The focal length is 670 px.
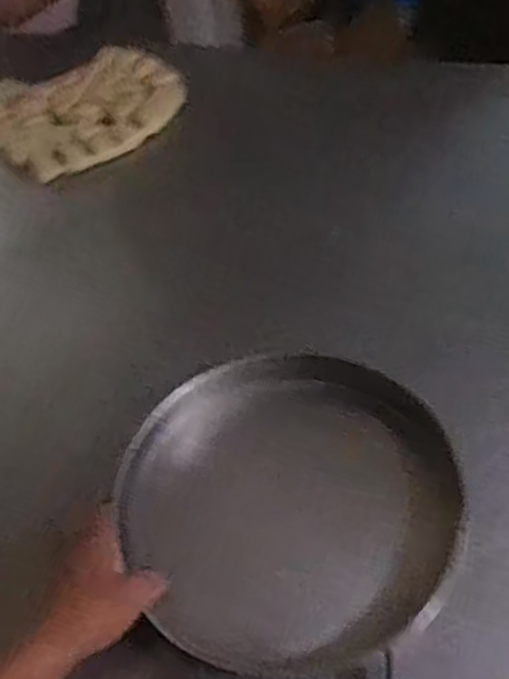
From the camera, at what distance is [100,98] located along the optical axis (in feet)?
3.596

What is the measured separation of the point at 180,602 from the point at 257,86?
1126 mm

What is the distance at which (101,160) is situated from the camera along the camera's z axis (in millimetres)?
1008

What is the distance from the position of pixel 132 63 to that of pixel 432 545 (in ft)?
2.908

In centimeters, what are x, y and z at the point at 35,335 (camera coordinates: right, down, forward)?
(-33.5, -0.3, 104.5)

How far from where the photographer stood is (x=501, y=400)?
0.678 metres

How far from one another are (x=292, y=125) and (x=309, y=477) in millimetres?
942

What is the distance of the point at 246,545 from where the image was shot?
0.610 metres

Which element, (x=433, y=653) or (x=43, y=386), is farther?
(x=43, y=386)

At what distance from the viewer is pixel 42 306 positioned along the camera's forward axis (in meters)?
1.041

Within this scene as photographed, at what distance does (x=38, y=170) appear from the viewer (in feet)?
3.314

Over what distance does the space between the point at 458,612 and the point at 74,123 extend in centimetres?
86.7

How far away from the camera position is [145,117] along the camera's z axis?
103.2cm

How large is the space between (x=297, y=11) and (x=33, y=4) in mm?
1117

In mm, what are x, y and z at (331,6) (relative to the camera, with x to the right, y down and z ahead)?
(232, -988, 2140)

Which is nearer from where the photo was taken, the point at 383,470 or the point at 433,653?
the point at 433,653

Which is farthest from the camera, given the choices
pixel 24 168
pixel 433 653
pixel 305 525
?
pixel 24 168

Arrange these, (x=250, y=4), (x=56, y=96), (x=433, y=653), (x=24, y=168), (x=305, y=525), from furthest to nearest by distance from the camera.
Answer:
1. (x=250, y=4)
2. (x=56, y=96)
3. (x=24, y=168)
4. (x=305, y=525)
5. (x=433, y=653)

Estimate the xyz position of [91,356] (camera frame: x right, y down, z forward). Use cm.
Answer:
(-26.2, 3.0, 108.6)

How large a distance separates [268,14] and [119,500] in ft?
6.135

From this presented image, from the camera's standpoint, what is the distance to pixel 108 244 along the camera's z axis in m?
1.057

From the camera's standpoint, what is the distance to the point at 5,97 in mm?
1092

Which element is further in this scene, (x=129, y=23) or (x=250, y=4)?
(x=250, y=4)
